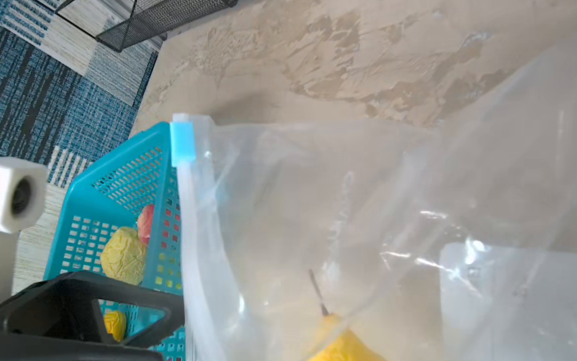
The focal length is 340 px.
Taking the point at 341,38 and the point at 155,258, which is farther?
the point at 341,38

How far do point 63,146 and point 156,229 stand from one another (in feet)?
1.542

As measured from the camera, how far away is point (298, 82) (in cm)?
41.1

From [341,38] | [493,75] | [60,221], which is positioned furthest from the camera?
[60,221]

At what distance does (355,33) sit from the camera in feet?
1.268

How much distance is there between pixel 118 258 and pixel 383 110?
1.148ft

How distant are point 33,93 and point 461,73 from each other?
675mm

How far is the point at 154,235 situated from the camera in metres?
0.297

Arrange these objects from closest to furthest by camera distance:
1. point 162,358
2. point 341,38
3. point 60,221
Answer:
point 162,358, point 341,38, point 60,221

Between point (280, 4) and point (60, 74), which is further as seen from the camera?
point (60, 74)

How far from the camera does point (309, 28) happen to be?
43.5cm

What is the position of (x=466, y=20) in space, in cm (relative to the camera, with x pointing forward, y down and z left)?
(31.6, -12.3, -14.5)

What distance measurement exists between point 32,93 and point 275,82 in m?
0.476

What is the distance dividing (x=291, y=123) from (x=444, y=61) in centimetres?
15.5

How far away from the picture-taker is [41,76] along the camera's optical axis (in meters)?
0.593

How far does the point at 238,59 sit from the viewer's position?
50.7 cm

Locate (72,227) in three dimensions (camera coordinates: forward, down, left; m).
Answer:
(0.456, 0.065, 0.316)

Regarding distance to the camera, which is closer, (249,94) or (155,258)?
(155,258)

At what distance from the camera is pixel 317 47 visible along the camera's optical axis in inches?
16.35

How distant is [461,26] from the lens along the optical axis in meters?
0.318

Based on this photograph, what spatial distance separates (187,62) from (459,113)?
47.3cm

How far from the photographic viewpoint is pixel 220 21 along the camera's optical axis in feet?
1.914

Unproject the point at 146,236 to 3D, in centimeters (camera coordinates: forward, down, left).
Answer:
(40.5, 6.7, 18.0)
